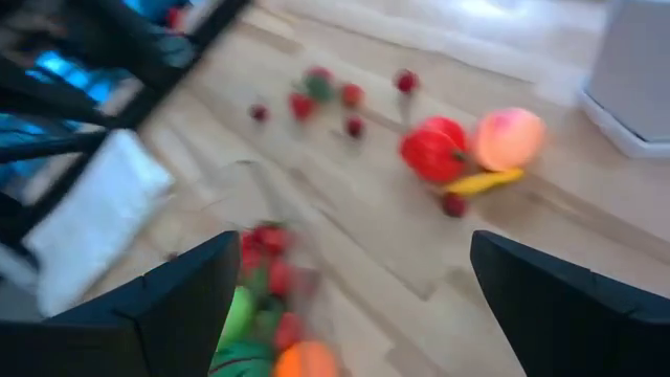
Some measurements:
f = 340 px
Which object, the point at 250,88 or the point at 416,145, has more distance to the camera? point at 250,88
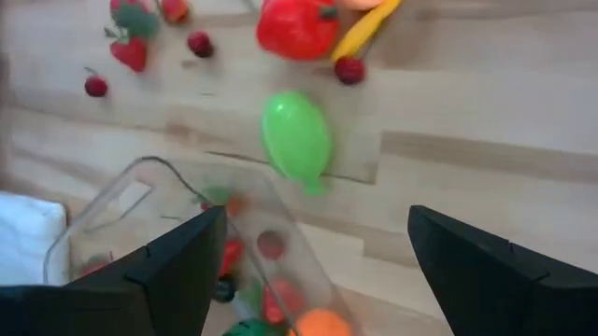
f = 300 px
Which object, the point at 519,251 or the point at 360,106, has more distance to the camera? point at 360,106
